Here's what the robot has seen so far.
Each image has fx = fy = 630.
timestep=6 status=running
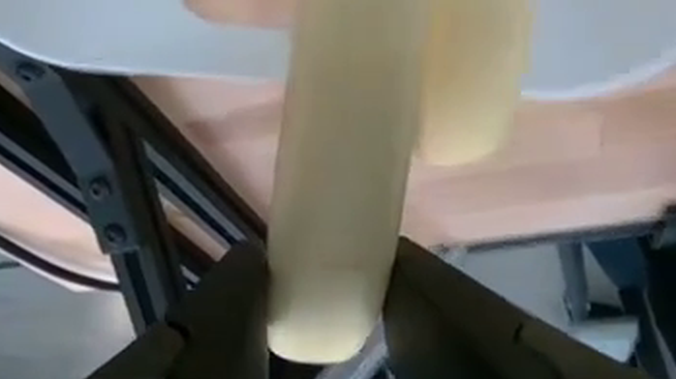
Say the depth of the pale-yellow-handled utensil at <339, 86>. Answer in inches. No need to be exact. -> 3 inches
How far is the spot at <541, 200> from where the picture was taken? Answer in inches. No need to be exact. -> 14 inches
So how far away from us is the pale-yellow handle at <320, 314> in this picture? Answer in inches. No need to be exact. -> 4 inches
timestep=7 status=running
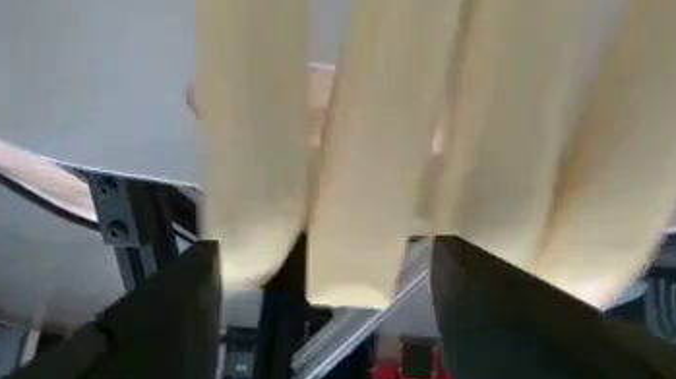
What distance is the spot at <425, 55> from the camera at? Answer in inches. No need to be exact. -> 4 inches
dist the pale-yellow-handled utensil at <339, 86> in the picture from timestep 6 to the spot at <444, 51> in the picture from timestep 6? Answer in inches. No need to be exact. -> 1 inch
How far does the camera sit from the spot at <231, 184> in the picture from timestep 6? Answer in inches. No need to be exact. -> 13 inches
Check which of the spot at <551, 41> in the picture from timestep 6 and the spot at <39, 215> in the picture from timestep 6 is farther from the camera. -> the spot at <39, 215> in the picture from timestep 6
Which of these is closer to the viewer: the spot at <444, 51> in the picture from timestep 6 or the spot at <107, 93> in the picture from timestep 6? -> the spot at <444, 51> in the picture from timestep 6
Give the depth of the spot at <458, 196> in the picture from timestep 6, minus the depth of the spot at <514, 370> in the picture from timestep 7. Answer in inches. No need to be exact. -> 11 inches
